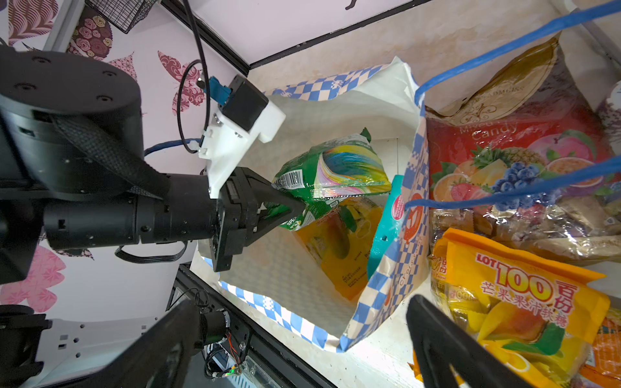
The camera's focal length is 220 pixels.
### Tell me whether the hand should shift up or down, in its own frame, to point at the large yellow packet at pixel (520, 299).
Down

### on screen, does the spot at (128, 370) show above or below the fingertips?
Below

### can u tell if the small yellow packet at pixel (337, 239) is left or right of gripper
Right

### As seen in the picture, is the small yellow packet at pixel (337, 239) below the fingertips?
No

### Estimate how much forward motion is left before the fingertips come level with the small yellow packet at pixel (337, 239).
Around 9.0 inches

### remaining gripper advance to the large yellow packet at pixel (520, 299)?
Around 2.8 inches

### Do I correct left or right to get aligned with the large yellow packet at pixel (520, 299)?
Right

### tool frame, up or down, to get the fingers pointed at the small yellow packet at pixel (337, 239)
Down

